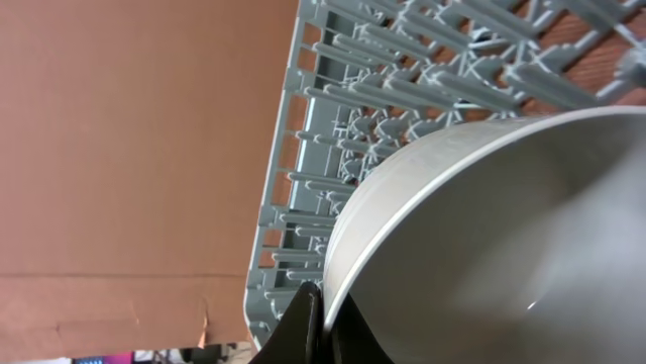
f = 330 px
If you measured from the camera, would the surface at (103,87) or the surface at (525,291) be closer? surface at (525,291)
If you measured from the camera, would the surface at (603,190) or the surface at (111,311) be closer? surface at (603,190)
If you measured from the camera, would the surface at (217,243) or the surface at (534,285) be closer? surface at (534,285)
